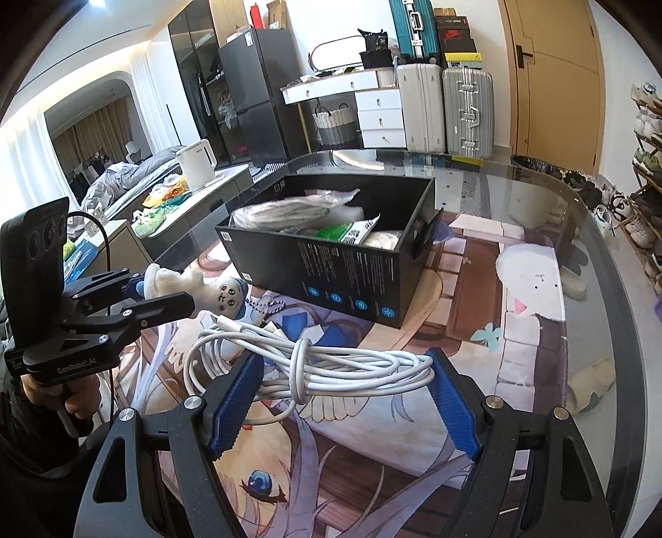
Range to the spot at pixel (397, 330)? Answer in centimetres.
19.4 cm
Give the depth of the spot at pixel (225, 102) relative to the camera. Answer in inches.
77.3 in
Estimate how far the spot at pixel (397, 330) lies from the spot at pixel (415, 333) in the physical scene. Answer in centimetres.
1.4 cm
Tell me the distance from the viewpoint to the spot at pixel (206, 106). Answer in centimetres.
203.0 cm
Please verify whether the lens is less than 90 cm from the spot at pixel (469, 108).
no
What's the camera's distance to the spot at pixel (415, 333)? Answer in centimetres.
18.8 cm
